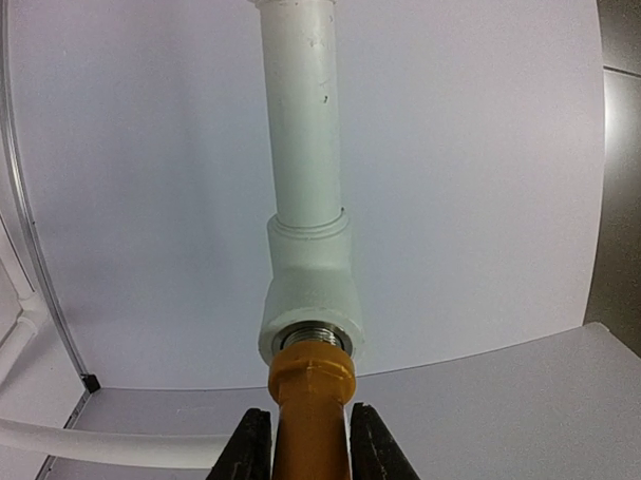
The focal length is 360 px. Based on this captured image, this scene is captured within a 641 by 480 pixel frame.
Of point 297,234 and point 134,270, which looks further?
point 134,270

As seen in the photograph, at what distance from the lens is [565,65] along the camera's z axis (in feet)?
1.40

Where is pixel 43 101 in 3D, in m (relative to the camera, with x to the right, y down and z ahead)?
(-0.381, -0.193, 0.376)

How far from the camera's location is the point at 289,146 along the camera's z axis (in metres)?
0.13

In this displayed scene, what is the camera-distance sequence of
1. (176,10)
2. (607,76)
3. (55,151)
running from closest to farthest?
(176,10) → (55,151) → (607,76)

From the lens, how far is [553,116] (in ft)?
1.48

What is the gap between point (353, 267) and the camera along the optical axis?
497mm

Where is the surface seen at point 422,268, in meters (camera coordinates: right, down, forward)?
(0.147, 0.041, 0.508)

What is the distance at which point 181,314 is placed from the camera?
0.50 m

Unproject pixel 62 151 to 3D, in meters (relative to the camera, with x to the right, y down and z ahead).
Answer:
(-0.353, -0.123, 0.403)

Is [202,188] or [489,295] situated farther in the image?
[489,295]

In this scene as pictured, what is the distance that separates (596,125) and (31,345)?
914 mm

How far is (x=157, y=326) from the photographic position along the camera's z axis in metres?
0.50

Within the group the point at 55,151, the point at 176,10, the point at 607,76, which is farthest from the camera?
the point at 607,76

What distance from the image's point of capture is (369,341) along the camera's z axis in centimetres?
54.0

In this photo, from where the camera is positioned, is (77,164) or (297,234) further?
(77,164)

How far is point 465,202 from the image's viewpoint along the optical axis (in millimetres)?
481

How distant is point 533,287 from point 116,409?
2.369ft

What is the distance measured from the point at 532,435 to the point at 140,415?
580mm

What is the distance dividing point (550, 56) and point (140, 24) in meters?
0.57

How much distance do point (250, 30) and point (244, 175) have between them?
183mm

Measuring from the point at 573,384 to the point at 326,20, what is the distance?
2.007ft

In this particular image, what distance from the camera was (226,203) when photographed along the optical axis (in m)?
0.45
